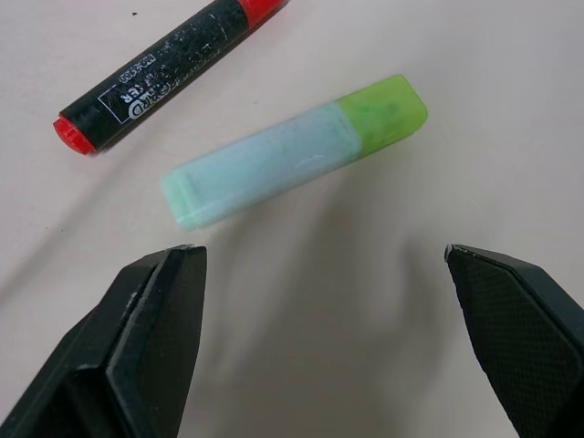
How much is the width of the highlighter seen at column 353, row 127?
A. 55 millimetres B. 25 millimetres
B.
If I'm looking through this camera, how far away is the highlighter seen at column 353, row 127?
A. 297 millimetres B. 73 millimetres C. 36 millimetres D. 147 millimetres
D.
